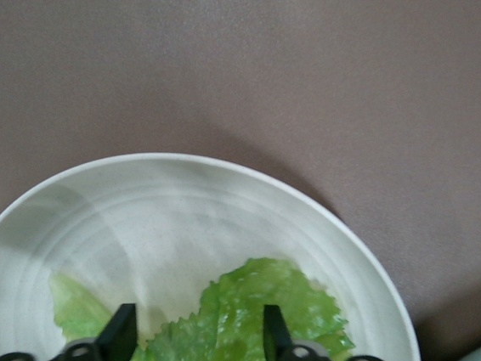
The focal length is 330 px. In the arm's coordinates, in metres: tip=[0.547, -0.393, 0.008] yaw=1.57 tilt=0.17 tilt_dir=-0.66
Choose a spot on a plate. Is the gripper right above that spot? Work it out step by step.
Plate: pixel (200, 160)
Spot straight below the gripper: (198, 331)
Gap right in the image: about 0.004 m
Gap up in the image: about 0.086 m
Image right, in the arm's axes = (cos(yaw), sin(yaw)) = (cos(1.57), sin(1.57)) = (0.001, 1.000)
Image up, in the arm's axes = (-sin(yaw), cos(yaw)) = (-1.000, 0.001)
Move = gap right * image right + gap up * image up = 0.004 * (0.001, 1.000) + 0.086 * (-1.000, 0.001) = (-0.086, 0.004) m
New position = tip + move = (0.547, -0.393) + (-0.086, 0.004) = (0.461, -0.389) m
Distance to move = sqrt((-0.086)^2 + 0.004^2) = 0.086 m
Lined up (within 0.02 m)? 0.086 >= 0.02, so no
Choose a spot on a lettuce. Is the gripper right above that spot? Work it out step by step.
Lettuce: pixel (238, 335)
Spot straight below the gripper: (198, 331)
Gap right in the image: about 0.020 m
Gap up in the image: about 0.002 m
Image right, in the arm's axes = (cos(yaw), sin(yaw)) = (cos(1.57), sin(1.57)) = (0.001, 1.000)
Image up, in the arm's axes = (-sin(yaw), cos(yaw)) = (-1.000, 0.001)
Move = gap right * image right + gap up * image up = 0.020 * (0.001, 1.000) + 0.002 * (-1.000, 0.001) = (-0.002, 0.020) m
New position = tip + move = (0.547, -0.393) + (-0.002, 0.020) = (0.545, -0.373) m
Distance to move = sqrt((-0.002)^2 + 0.020^2) = 0.02010 m
Lined up (within 0.02 m)? 0.02010 >= 0.02, so no
